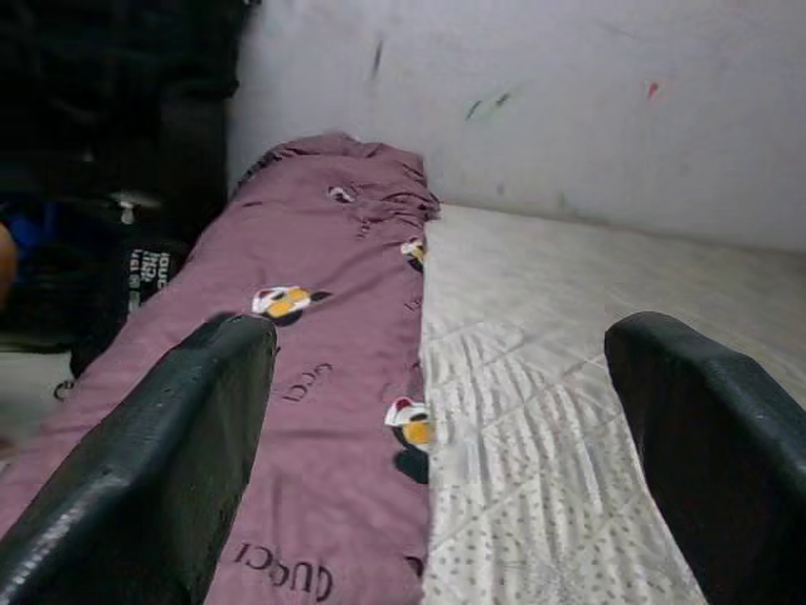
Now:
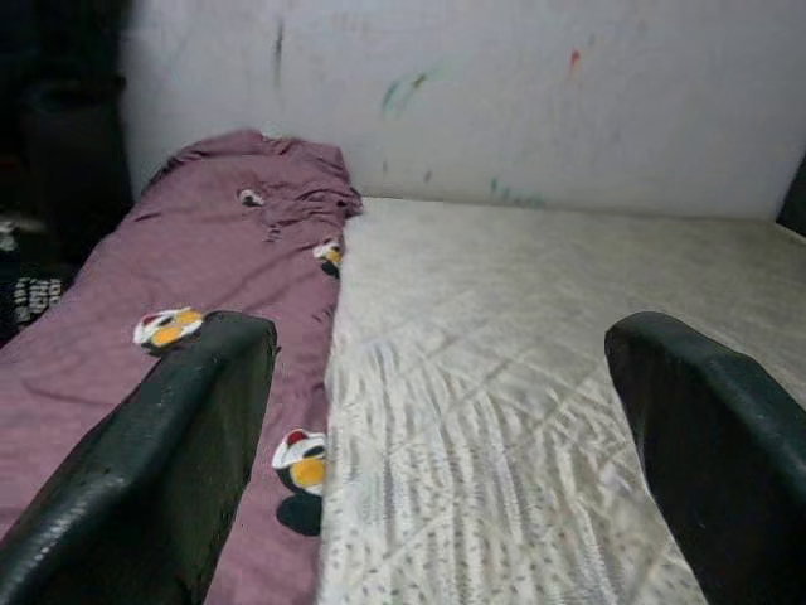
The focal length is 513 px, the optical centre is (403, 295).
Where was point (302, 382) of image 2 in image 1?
[404, 359]
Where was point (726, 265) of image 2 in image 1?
[787, 297]
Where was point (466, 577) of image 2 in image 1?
[554, 533]
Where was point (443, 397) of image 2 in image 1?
[525, 386]
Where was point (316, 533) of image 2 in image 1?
[426, 482]
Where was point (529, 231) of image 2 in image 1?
[595, 248]
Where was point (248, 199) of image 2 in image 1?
[339, 196]
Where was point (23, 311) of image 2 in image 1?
[135, 279]
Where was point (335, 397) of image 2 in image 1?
[429, 376]
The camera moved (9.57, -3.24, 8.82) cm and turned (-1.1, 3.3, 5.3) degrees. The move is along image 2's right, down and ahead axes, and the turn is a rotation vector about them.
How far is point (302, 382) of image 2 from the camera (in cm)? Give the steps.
Match in image 1: (404, 359)
Lens distortion: small
Without the rotation = (404, 359) rotated by (1.1, -3.3, -5.3) degrees = (380, 350)
Shift in x = 380 - 302 = 78 px
Pixels from centre = 380 - 403 = -23 px
Depth = (focal length · move right - pixels from centre · move ahead) / shift = (513 · 9.57 - (-23) · 8.82) / 78 = (4909.41 - (-202.86)) / 78 = 5112.27 / 78 = 65.5 cm
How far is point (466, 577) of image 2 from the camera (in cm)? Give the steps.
Match in image 1: (554, 533)
Lens distortion: small
Without the rotation = (554, 533) rotated by (1.1, -3.3, -5.3) degrees = (542, 504)
Shift in x = 542 - 466 = 76 px
Pixels from centre = 542 - 403 = 139 px
Depth = (focal length · move right - pixels from centre · move ahead) / shift = (513 · 9.57 - 139 · 8.82) / 76 = (4909.41 - 1225.98) / 76 = 3683.43 / 76 = 48.5 cm
